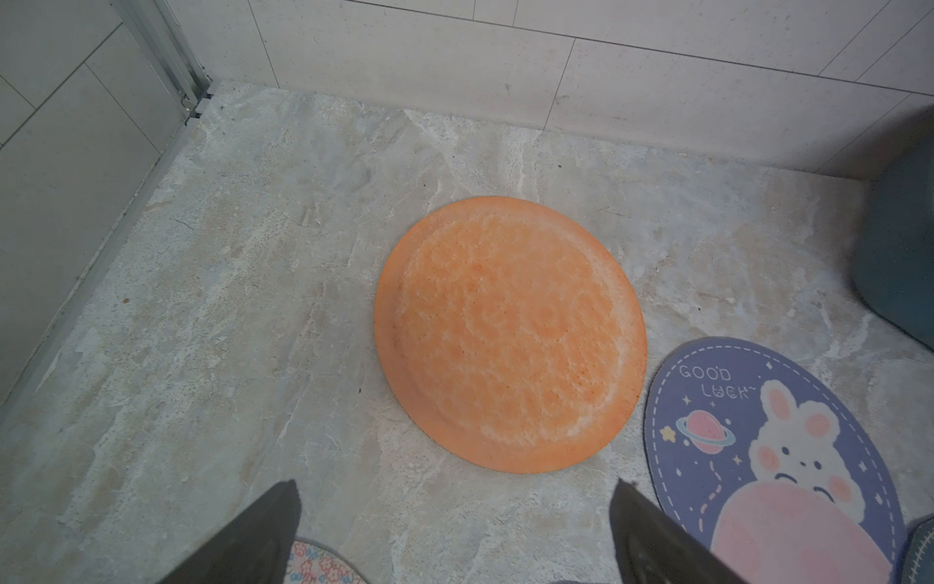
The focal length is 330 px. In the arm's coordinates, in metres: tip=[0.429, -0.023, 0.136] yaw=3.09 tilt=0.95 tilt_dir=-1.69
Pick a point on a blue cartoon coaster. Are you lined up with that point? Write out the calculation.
Blue cartoon coaster: pixel (773, 481)
Spot straight below the gripper: (439, 483)
Gap right in the picture ≈ 0.227 m
Gap up in the picture ≈ 0.000 m
Picture right, in the arm's axes = (cos(yaw), sin(yaw)) = (cos(3.09), sin(3.09)) = (-0.999, 0.052)
Picture up, in the arm's axes = (-sin(yaw), cos(yaw)) = (-0.052, -0.999)
Move = gap right · picture right + gap up · picture up = 0.227 · (-0.999, 0.052) + 0.000 · (-0.052, -0.999) = (-0.227, 0.012) m
Goal = tip + move = (0.429, -0.023) + (-0.227, 0.012) = (0.202, -0.011) m
Length of the move = √((-0.227)² + 0.012²) = 0.227 m
Lined up (within 0.02 m)? 0.227 ≥ 0.02, so no
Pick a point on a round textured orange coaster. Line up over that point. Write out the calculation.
Round textured orange coaster: pixel (511, 327)
Spot straight below the gripper: (439, 483)
Gap right in the picture ≈ 0.051 m
Gap up in the picture ≈ 0.098 m
Picture right, in the arm's axes = (cos(yaw), sin(yaw)) = (cos(3.09), sin(3.09)) = (-0.999, 0.052)
Picture up, in the arm's axes = (-sin(yaw), cos(yaw)) = (-0.052, -0.999)
Move = gap right · picture right + gap up · picture up = 0.051 · (-0.999, 0.052) + 0.098 · (-0.052, -0.999) = (-0.056, -0.095) m
Goal = tip + move = (0.429, -0.023) + (-0.056, -0.095) = (0.373, -0.118) m
Length of the move = √((-0.056)² + (-0.095)²) = 0.110 m
Lined up to begin with (within 0.02 m)? 0.110 ≥ 0.02, so no
